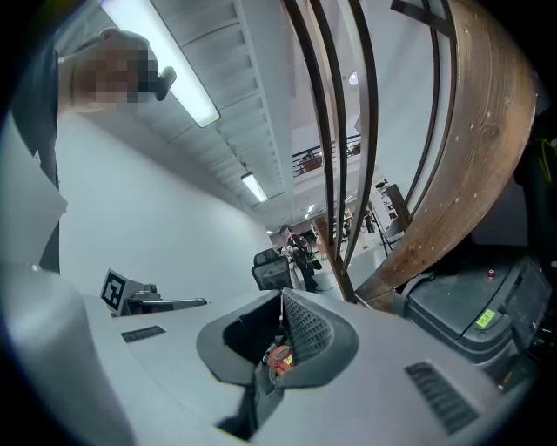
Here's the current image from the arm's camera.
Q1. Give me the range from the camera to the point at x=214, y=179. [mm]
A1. 2194 mm

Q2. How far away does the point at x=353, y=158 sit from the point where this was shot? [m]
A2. 3.781 m

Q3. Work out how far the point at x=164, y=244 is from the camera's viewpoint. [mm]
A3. 820 mm

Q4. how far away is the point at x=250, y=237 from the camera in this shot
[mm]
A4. 2939 mm

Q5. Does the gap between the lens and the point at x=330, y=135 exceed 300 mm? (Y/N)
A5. Y

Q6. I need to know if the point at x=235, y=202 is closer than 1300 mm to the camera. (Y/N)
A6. N

